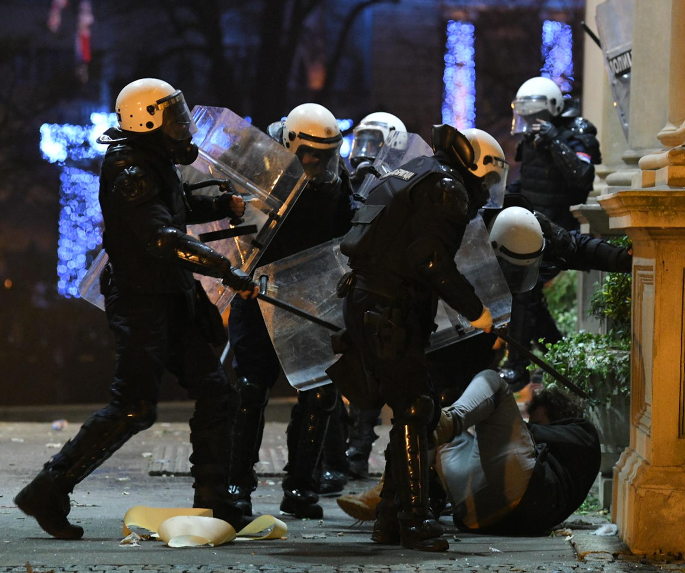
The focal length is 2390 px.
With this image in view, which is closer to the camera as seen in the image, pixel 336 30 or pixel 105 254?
pixel 105 254

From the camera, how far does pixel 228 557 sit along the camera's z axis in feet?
31.4

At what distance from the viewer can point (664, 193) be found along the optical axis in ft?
31.9

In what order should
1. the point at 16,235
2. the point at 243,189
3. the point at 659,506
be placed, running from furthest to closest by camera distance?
the point at 16,235 > the point at 243,189 > the point at 659,506

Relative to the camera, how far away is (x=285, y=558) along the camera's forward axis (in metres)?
9.62

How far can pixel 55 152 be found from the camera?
82.8 feet

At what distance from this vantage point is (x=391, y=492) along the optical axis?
1057 centimetres

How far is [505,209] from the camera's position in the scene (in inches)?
474

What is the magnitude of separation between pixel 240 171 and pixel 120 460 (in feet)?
15.2

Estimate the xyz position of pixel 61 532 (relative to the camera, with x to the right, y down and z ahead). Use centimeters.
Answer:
(-121, 106, 1027)

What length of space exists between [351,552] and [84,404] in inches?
596

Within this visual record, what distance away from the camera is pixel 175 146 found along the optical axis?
34.9 feet

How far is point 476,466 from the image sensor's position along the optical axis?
36.6 ft

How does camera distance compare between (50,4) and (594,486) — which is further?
(50,4)

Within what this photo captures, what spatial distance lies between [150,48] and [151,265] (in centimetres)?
1543

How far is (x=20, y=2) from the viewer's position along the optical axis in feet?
83.1

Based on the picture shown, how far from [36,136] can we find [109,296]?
14809mm

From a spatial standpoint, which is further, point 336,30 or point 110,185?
point 336,30

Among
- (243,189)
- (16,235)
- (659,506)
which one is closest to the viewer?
(659,506)

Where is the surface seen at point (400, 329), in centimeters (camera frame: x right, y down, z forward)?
(24, 18, 1004)

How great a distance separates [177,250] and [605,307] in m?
3.65

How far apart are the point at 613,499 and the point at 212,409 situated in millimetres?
1911

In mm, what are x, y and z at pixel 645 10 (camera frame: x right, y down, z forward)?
(1642, -1497, 12937)
